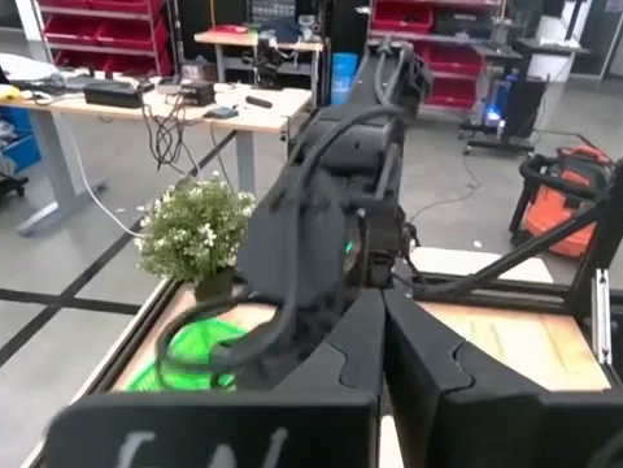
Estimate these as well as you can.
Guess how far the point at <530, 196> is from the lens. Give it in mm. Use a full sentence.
From the lens, the point at <530, 196> is about 2521 millimetres away.
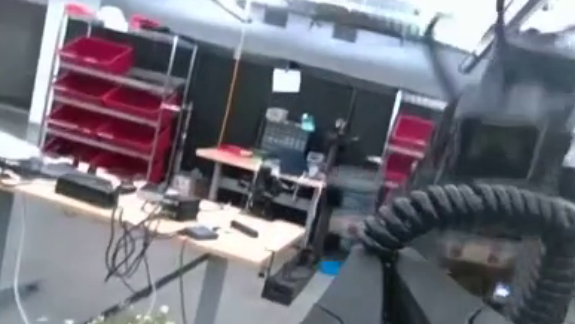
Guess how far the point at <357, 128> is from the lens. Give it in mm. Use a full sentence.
From the lens, the point at <357, 128> is about 4896 millimetres away.
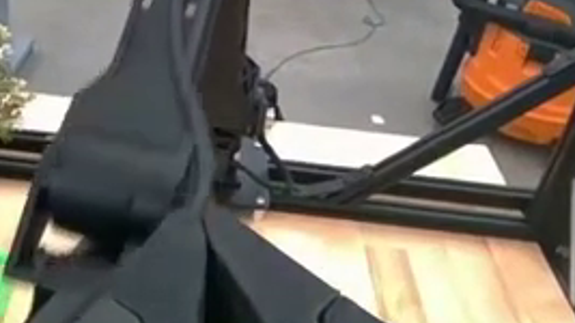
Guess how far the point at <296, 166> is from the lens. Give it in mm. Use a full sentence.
From the lens, the point at <296, 166> is about 842 millimetres away.
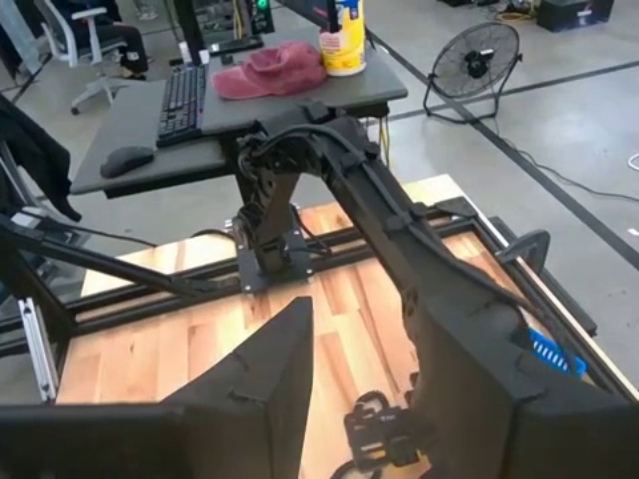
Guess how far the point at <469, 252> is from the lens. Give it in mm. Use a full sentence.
From the lens, the point at <469, 252> is about 747 millimetres away.
